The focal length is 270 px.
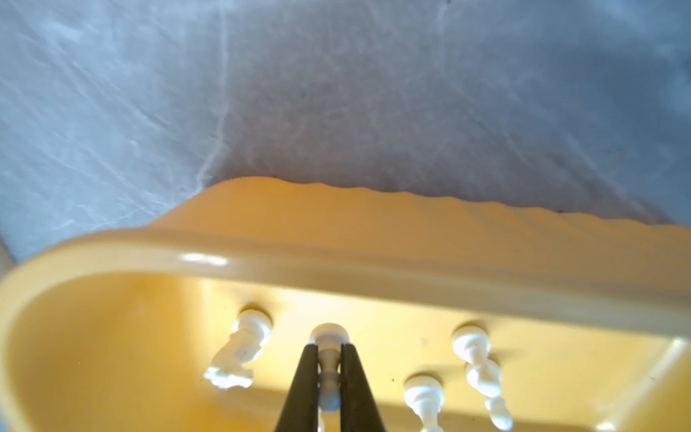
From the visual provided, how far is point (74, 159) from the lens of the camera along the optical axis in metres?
0.104

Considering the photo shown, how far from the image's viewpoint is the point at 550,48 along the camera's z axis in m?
0.086

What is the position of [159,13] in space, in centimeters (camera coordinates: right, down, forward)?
(-6.0, -6.2, 8.2)

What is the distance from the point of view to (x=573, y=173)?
10.4cm

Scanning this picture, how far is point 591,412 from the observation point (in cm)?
15.6

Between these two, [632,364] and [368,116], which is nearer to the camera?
[368,116]

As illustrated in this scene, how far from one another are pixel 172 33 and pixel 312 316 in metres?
0.119

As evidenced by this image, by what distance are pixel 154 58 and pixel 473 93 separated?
0.109m

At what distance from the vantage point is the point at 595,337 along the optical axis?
0.433ft

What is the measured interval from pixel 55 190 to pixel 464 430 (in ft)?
0.770

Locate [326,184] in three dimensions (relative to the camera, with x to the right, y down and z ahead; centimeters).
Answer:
(-0.8, -1.2, 10.7)

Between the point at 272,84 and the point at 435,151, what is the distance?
62mm

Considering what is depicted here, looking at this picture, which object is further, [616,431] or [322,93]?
[616,431]

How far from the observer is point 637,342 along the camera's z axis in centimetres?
13.2

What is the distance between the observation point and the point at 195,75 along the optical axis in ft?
0.296

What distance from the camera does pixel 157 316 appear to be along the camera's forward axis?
0.105 m

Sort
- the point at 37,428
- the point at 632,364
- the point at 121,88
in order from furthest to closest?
1. the point at 632,364
2. the point at 121,88
3. the point at 37,428

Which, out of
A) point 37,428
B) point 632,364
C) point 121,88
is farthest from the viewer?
point 632,364

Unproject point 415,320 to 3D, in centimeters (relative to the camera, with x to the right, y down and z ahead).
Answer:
(3.2, 4.5, 13.0)

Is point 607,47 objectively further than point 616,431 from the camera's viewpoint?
No

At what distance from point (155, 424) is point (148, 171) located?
98 millimetres

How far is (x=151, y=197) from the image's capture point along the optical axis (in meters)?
0.110

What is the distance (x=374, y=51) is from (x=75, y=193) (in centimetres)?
13.4
